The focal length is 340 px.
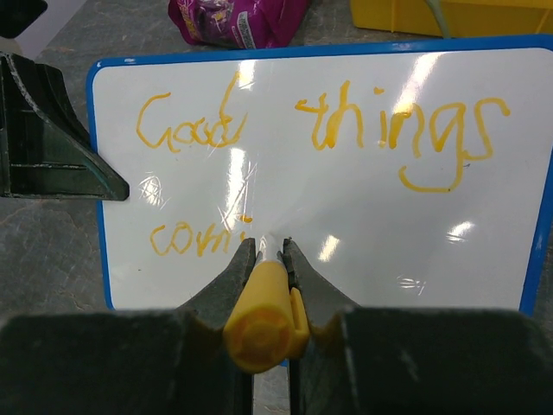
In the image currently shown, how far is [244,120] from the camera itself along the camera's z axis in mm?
210

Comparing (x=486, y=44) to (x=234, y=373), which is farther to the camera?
(x=486, y=44)

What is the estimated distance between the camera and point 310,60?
0.616 ft

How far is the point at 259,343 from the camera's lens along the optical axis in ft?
0.216

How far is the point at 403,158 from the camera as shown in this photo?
18.1 cm

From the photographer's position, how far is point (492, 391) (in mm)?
30

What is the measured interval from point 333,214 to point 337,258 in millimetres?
27

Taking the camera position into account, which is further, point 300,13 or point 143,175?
point 300,13

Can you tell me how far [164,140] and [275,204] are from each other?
0.301 ft

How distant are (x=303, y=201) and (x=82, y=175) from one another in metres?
0.168

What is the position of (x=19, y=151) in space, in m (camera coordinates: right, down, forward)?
(-0.184, -0.041, 0.241)

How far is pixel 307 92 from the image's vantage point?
192 mm

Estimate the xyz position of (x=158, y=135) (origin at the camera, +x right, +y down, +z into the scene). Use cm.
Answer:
(-8.2, -5.1, 23.7)

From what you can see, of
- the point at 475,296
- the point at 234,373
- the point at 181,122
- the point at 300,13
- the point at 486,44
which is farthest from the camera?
the point at 300,13

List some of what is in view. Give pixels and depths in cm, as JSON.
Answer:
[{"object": "orange marker", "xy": [259, 315], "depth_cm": 6.8}]

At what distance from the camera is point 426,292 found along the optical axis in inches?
7.56

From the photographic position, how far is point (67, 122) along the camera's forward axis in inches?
10.08

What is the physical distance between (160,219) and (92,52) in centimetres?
39.6
